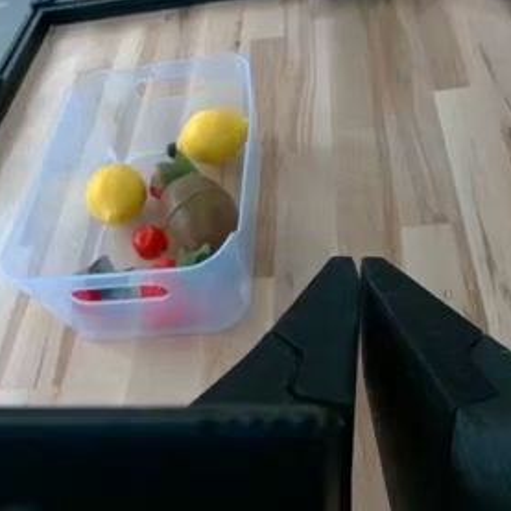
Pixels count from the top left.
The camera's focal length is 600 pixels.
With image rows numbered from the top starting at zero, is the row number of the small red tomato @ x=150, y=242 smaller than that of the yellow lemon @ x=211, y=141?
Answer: no
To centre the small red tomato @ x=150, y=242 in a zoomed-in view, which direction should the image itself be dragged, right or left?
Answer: right
